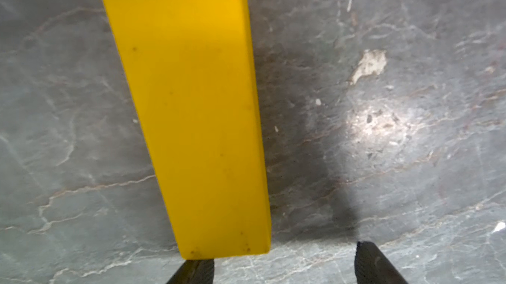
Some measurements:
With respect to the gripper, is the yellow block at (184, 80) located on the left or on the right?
Left.
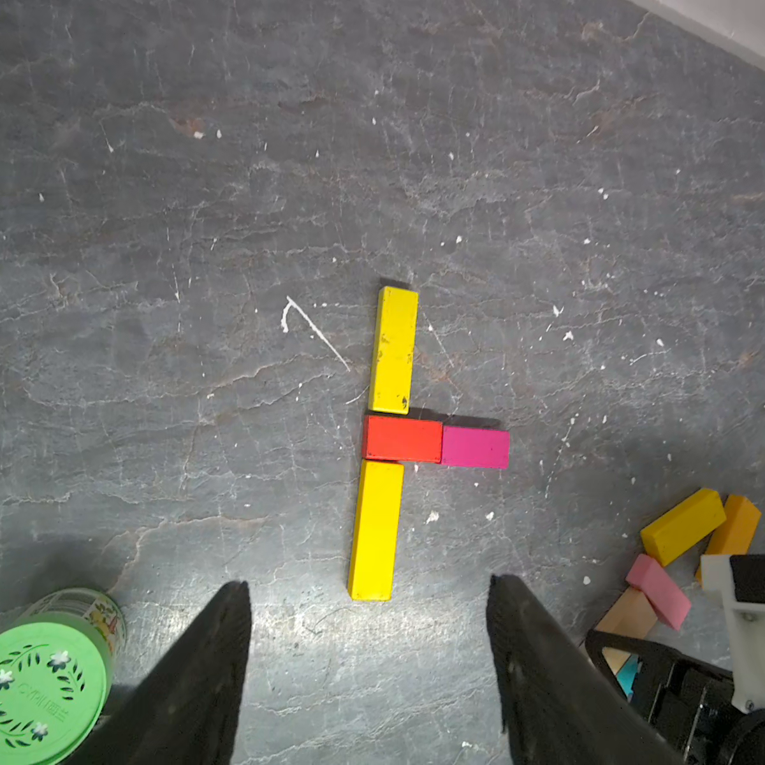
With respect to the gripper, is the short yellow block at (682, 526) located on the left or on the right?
Right.
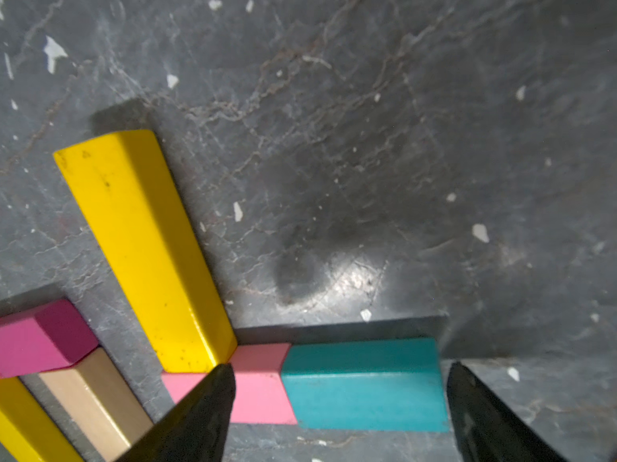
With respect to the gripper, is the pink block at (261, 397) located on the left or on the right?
Left.
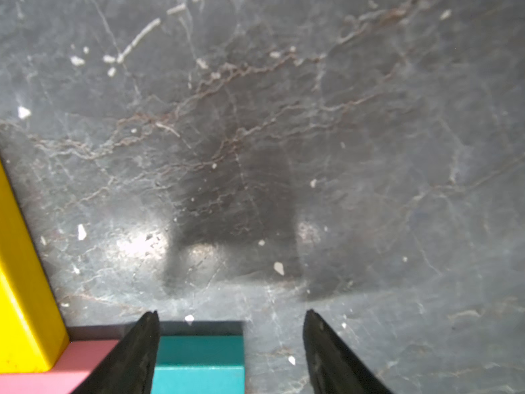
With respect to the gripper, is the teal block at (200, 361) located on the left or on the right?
Left.
